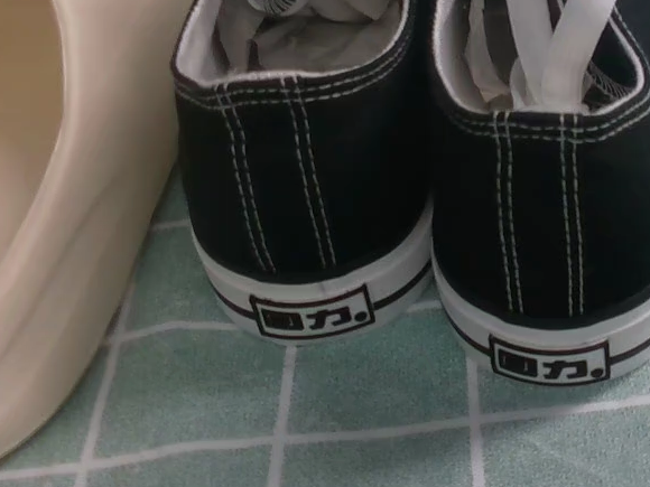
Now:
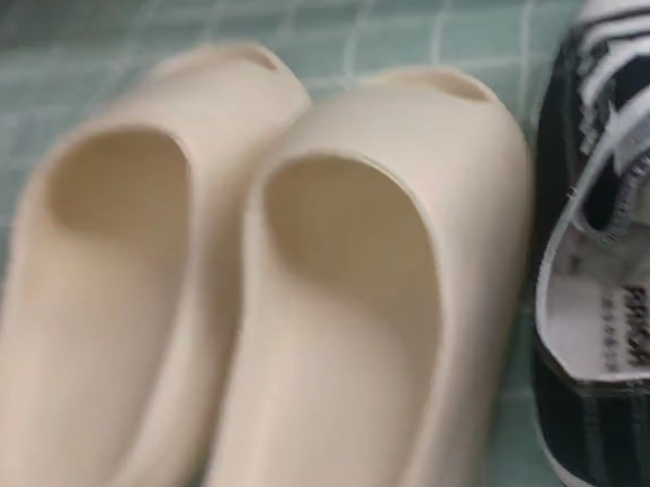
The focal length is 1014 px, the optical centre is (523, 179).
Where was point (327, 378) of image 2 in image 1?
out of view
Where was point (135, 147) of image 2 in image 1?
out of view
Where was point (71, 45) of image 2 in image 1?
out of view
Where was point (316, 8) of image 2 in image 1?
out of view
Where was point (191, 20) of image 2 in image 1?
out of view
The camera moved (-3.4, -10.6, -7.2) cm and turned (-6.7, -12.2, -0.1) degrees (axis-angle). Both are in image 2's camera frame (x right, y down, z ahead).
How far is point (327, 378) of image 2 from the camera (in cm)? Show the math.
Same point in image 1: out of view, so can't triangulate
Depth ~ 38.6 cm
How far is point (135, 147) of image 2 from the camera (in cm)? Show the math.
Same point in image 1: out of view, so can't triangulate
Depth ~ 44.9 cm
